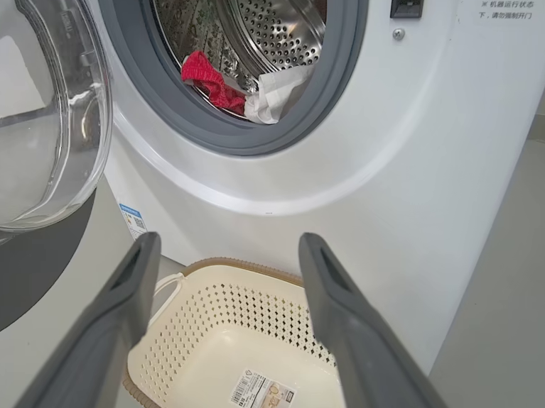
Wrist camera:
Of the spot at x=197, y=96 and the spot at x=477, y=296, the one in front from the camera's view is the spot at x=197, y=96.
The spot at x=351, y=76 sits 12.2 inches from the camera.
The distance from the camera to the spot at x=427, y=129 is 11.3 inches.
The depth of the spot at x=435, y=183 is 12.3 inches.
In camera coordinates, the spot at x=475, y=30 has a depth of 9.2 inches.
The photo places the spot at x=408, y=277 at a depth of 15.5 inches.
